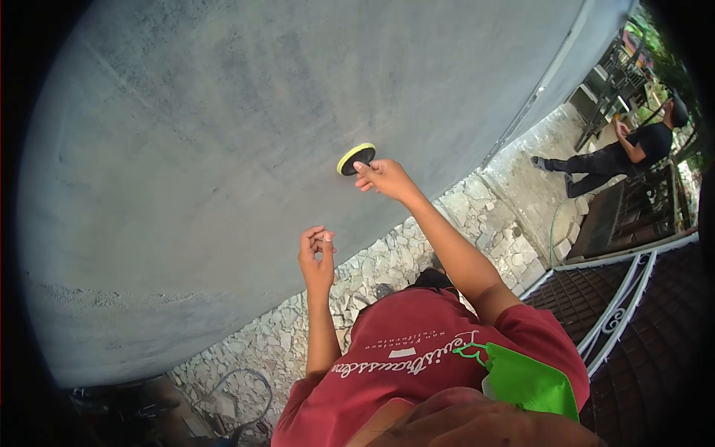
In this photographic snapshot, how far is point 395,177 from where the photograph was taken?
1.426 ft

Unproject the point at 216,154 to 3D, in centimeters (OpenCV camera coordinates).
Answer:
(-20.0, -8.8, 24.5)

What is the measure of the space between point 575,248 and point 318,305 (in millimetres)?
2083

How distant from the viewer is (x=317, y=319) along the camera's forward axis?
0.436 metres

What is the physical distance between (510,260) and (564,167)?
1070 millimetres

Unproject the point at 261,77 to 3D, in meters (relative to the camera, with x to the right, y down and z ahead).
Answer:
(-0.117, -0.158, 0.196)

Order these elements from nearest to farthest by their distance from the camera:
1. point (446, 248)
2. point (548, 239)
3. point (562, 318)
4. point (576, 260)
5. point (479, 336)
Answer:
point (479, 336)
point (446, 248)
point (562, 318)
point (576, 260)
point (548, 239)

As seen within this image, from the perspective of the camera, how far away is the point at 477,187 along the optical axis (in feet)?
5.339

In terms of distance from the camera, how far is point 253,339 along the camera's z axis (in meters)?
1.378

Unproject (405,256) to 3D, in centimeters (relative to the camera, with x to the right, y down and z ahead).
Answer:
(26.0, 24.6, 156.3)

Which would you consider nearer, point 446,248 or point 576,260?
point 446,248

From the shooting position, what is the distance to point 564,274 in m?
1.182

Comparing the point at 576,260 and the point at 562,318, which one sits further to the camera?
the point at 576,260

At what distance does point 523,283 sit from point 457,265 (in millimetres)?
1544

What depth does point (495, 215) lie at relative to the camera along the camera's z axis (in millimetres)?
1561

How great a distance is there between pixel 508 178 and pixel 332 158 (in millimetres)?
1691

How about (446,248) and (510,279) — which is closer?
(446,248)

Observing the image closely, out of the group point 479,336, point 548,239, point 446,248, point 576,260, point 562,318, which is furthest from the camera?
point 548,239

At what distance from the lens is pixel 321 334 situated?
43.6 centimetres

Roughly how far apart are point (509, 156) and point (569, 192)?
0.764 metres

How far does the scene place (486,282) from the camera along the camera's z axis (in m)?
0.386

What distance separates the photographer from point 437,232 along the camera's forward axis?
1.388 feet

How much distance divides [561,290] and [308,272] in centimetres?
153.5
